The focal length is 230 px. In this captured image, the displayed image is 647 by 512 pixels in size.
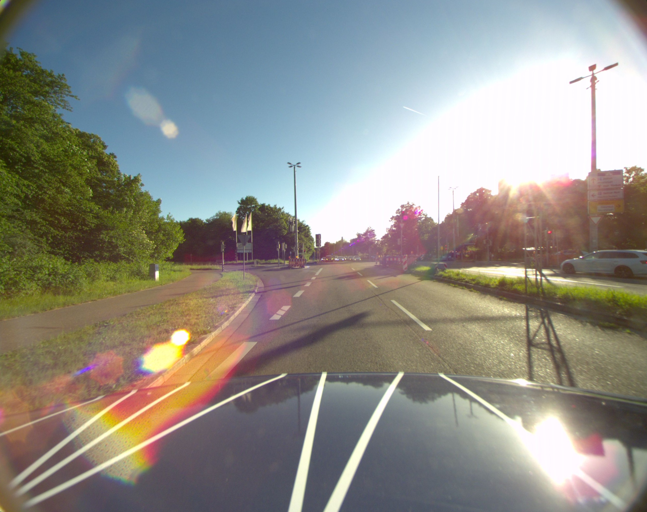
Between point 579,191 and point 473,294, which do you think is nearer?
point 473,294

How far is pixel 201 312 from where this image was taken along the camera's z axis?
6.75 m

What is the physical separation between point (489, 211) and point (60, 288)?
66692mm

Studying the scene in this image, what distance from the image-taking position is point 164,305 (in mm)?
7564

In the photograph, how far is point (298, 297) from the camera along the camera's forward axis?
9.10 meters

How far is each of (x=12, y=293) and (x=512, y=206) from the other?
52.8 ft

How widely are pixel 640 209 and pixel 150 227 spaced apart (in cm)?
7608

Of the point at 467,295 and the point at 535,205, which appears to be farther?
the point at 467,295

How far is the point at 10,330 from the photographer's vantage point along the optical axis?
17.2ft

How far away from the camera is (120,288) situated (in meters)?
10.4

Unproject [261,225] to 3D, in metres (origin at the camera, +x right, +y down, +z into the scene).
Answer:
(-19.62, -10.37, 70.48)

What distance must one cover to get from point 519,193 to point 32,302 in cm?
1559

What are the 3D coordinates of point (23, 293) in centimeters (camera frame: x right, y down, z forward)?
(-932, 108, 702)

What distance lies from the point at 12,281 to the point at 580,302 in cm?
1568

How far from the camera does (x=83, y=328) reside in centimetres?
532

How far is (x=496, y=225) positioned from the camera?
2005 inches

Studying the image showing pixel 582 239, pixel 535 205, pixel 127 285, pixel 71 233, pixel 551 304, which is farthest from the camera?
pixel 582 239

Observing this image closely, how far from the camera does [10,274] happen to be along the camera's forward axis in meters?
7.51

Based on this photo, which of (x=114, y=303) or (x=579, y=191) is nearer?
(x=114, y=303)

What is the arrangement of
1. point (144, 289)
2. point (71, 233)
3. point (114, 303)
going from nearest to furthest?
point (114, 303), point (144, 289), point (71, 233)

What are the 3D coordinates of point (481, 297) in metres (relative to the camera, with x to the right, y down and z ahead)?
(5.47, 1.37, 7.94)

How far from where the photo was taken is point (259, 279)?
1672 cm

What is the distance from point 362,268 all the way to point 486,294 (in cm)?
1670
